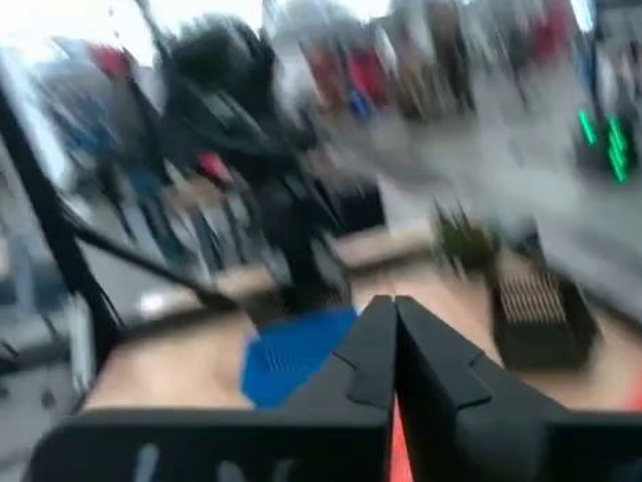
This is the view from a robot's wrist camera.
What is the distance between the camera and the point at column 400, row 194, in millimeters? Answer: 3850 millimeters
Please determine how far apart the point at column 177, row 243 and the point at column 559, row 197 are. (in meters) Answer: 2.691 meters
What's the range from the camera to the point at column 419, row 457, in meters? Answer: 0.075 meters
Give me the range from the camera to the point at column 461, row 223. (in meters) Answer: 0.686 meters
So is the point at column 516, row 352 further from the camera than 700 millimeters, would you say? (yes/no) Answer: no
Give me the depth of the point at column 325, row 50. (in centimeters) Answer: 431.4 centimeters
